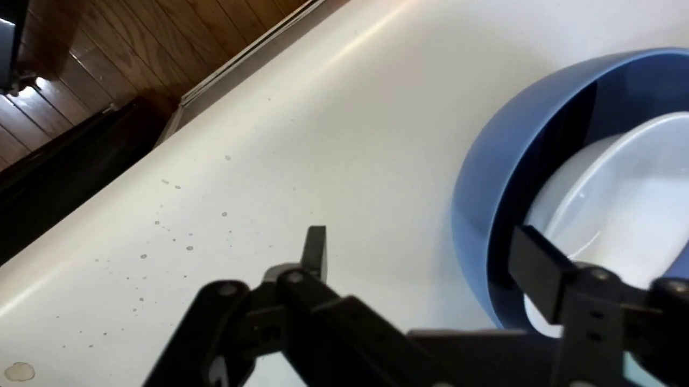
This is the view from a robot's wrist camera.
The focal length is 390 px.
Find the depth of the spot at pixel column 147, row 192. (Unit: inches)
Answer:
Approximately 7.6 in.
farther from camera: the spot at pixel column 278, row 145 than the spot at pixel column 6, row 232? Reply YES or NO.
Answer:
NO.
Say how much deeper the spot at pixel column 83, row 57 sits than the spot at pixel column 427, row 55. (Unit: inches)
Answer:
Depth difference is 28.2 in.
